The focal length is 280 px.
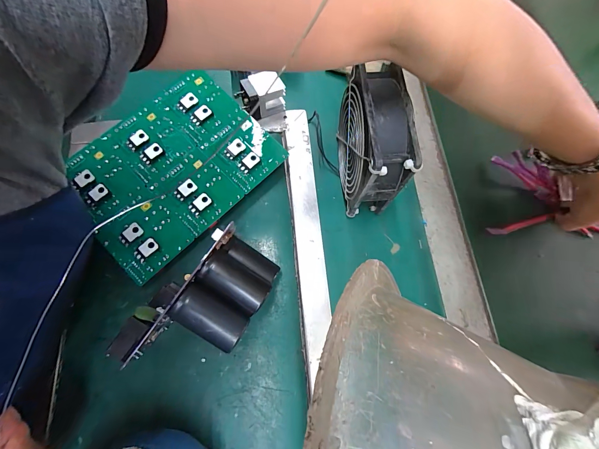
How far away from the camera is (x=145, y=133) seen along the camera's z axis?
1.053 ft

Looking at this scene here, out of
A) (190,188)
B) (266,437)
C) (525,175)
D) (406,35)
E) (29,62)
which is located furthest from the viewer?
(525,175)

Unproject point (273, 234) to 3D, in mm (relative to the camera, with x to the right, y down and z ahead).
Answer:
(-30, 11, 321)

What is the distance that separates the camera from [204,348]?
0.933 ft

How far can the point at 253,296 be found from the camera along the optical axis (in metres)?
0.24

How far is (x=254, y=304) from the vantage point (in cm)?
24.0

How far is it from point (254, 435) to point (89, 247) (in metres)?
0.25

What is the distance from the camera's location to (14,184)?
0.17m

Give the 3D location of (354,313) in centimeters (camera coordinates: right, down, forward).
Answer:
(3.1, 4.9, 15.4)

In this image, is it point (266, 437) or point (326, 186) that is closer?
point (266, 437)

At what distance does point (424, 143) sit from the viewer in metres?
0.36

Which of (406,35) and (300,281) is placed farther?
(300,281)

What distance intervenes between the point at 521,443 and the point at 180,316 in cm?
22.1

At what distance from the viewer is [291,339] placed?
289mm

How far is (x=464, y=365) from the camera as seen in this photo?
0.457ft

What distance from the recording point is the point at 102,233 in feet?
0.97

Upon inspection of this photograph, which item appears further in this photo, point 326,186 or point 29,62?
point 326,186

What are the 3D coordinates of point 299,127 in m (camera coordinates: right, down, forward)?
(0.000, -0.126, 0.359)

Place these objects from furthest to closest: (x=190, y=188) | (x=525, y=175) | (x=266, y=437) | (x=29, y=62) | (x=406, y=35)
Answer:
(x=525, y=175) > (x=190, y=188) > (x=266, y=437) > (x=406, y=35) > (x=29, y=62)

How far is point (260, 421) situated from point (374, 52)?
0.33 meters

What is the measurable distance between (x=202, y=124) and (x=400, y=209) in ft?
0.84

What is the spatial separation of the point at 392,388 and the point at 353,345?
0.02 metres
